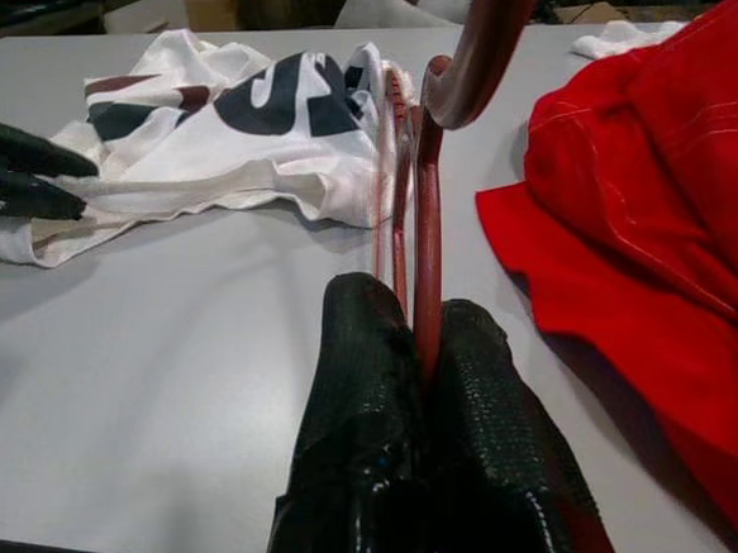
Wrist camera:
| the surface at x=196, y=338 z distance from camera (m) | 0.242 |
| sensor-to-surface at x=242, y=299 distance (m) | 0.262 |
| the surface at x=362, y=295 z distance from camera (m) | 0.084 |
| measured depth of the surface at x=58, y=419 (m) | 0.213 |
